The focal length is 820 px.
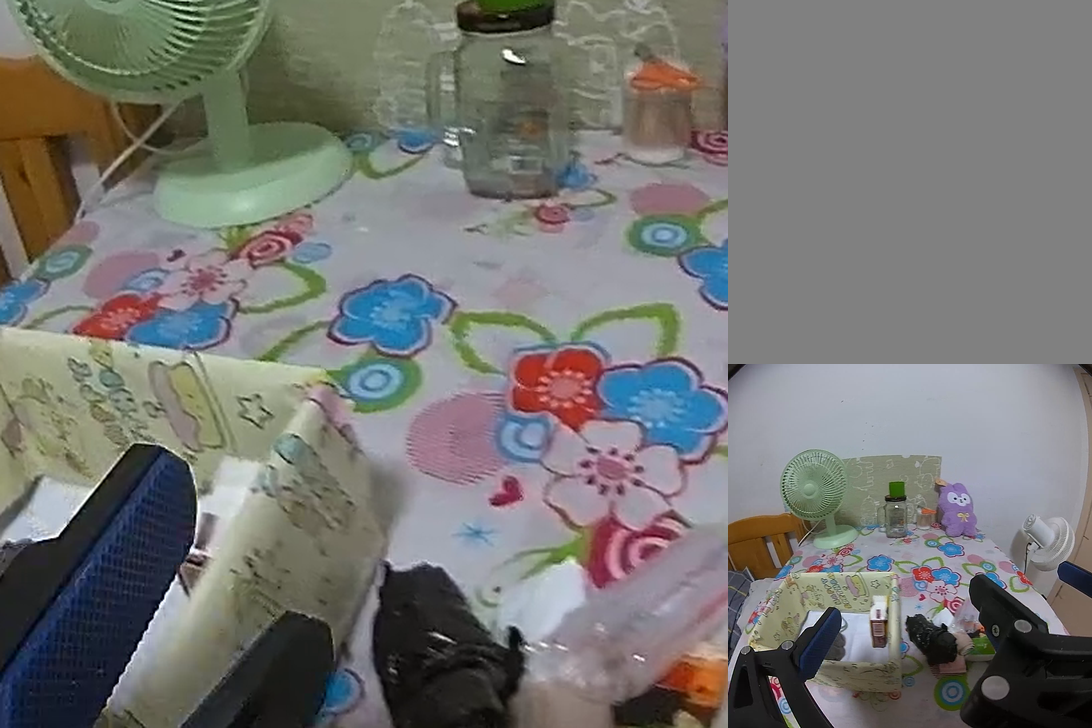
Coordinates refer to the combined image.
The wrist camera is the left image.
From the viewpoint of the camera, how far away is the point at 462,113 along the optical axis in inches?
22.39

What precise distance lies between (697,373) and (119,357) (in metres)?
0.282

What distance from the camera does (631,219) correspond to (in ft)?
1.768

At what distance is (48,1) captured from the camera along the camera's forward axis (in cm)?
50.8

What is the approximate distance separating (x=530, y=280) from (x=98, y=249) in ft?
1.136

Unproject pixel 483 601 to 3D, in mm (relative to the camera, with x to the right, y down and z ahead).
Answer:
(45, 97, 321)

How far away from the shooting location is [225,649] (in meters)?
0.226

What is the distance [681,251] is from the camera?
0.497 m

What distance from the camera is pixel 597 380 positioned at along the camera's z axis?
416 mm

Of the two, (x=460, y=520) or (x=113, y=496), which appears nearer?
(x=113, y=496)

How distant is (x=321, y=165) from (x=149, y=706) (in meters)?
0.523

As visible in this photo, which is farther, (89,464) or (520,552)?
(89,464)

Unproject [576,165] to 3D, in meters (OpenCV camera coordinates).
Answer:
(0.167, -0.157, 0.623)

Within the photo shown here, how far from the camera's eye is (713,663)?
9.83 inches

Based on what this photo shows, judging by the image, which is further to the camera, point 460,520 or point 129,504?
point 460,520

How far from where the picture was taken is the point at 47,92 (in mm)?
790

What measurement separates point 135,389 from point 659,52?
52.4 cm
